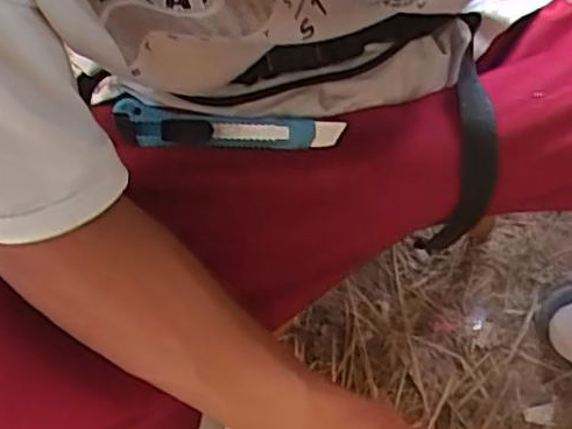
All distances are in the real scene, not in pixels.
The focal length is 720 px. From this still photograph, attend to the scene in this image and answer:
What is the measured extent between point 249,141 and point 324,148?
54mm

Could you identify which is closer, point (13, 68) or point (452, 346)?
point (13, 68)

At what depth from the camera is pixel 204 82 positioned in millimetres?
445

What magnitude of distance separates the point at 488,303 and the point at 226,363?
1.704 feet

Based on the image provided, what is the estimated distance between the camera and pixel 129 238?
0.393 m

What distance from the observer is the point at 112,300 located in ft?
1.233

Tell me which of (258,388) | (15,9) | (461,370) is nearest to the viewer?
(15,9)

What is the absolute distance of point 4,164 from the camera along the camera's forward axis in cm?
32.7

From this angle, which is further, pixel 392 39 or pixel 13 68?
pixel 392 39

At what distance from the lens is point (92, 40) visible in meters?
0.353

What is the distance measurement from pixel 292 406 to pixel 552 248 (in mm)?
551

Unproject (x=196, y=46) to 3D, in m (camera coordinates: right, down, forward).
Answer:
(-0.053, -0.099, 0.423)

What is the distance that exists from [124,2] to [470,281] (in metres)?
0.592

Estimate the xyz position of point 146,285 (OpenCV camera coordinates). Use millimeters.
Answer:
(-74, 38, 383)

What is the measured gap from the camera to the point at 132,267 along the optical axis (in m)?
0.385

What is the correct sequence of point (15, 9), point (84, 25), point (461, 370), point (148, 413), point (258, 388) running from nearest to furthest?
1. point (15, 9)
2. point (84, 25)
3. point (258, 388)
4. point (148, 413)
5. point (461, 370)

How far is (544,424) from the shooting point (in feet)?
2.547

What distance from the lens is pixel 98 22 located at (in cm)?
34.9

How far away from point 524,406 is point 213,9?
0.599 meters

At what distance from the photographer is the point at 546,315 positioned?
81.5cm

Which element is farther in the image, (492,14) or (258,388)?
(492,14)

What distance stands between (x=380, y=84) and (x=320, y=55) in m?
0.046

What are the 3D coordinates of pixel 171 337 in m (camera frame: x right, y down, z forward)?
(-0.060, 0.064, 0.376)
